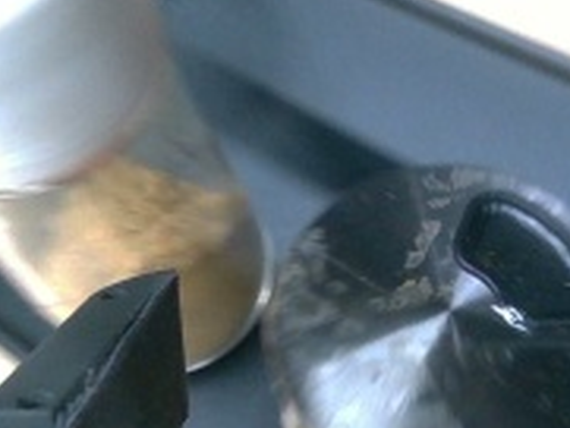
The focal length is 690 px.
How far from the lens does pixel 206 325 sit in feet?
0.745

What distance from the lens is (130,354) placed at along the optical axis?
0.262 ft

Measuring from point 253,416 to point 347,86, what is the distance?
0.154 m

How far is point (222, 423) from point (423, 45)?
0.192 meters

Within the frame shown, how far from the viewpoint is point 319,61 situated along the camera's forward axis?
32.5cm

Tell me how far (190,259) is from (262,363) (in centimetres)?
6.6

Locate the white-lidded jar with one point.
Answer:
(58,86)

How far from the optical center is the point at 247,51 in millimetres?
337

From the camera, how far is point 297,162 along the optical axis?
0.973 ft

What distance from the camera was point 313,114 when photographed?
30.8cm

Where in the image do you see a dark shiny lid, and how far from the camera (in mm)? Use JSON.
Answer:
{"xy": [451, 341], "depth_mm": 137}

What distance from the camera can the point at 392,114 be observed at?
301mm

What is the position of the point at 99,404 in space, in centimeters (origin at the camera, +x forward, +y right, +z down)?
(7.1, -1.9, 2.0)

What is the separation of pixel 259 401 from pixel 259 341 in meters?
0.023

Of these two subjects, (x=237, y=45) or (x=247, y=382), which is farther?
(x=237, y=45)

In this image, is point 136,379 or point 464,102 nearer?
point 136,379

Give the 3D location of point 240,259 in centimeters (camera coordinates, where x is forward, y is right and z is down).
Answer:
(22.6, -1.4, 1.5)

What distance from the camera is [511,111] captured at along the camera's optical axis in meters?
0.292
